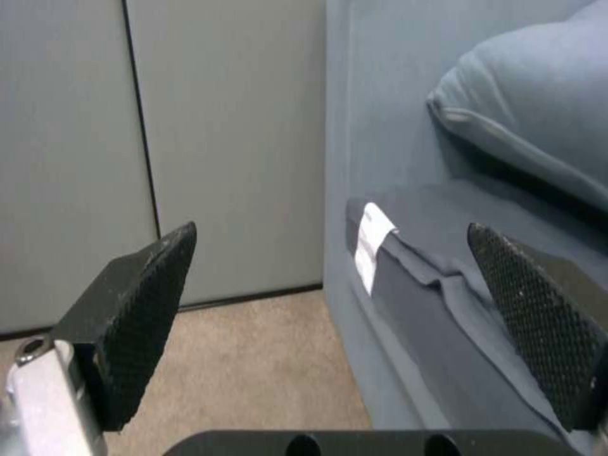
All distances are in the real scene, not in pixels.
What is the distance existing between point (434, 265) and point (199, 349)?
0.564 metres

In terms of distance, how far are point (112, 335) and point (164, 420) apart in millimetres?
596

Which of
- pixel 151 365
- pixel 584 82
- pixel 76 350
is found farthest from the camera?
pixel 584 82

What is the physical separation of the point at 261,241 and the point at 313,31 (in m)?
0.410

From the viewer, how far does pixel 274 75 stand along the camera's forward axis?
2.301 ft

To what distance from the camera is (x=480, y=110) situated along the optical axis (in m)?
0.497

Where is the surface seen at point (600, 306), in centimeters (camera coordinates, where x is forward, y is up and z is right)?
(7.5, -1.5, 7.3)

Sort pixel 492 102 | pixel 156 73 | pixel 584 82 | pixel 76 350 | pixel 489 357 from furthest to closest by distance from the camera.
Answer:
pixel 156 73
pixel 492 102
pixel 584 82
pixel 489 357
pixel 76 350

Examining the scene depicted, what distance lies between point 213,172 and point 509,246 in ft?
2.348

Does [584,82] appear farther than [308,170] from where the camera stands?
No

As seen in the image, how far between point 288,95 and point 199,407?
536 mm

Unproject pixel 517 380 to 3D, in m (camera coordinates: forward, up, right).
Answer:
(0.236, -0.090, 0.166)

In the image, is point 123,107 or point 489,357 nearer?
point 489,357

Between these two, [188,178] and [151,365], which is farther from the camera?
[188,178]

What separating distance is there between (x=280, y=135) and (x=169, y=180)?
0.277 meters

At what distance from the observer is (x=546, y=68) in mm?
398

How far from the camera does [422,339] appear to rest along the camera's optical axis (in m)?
0.337

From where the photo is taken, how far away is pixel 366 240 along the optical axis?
461 millimetres

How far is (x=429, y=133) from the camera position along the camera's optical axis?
2.059 ft

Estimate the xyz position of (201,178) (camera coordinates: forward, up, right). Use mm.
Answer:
(745, 86, -248)

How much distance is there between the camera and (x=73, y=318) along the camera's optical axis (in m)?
0.075

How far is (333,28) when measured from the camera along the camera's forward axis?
24.77 inches

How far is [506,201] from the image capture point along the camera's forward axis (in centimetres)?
48.0
